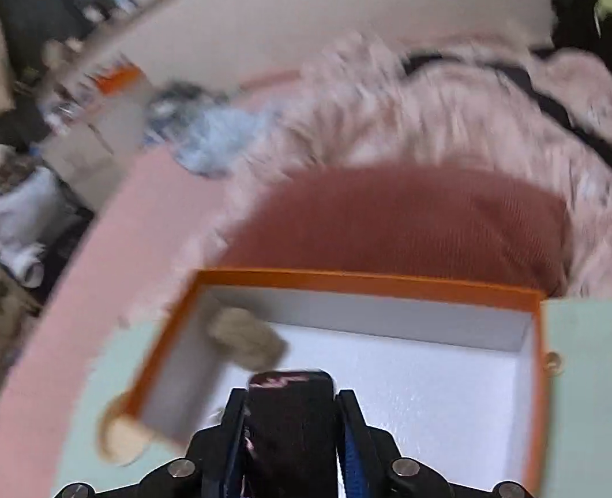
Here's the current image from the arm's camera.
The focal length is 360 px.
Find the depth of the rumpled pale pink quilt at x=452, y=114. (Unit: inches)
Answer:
Looks like 19.2 inches.
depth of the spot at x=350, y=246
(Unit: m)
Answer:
I'd say 0.284 meters.
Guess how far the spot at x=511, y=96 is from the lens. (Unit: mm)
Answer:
About 496 millimeters from the camera.
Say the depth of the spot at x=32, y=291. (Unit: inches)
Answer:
Roughly 48.5 inches from the viewpoint.
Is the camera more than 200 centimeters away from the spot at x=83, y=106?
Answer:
No
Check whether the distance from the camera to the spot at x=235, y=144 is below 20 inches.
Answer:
No
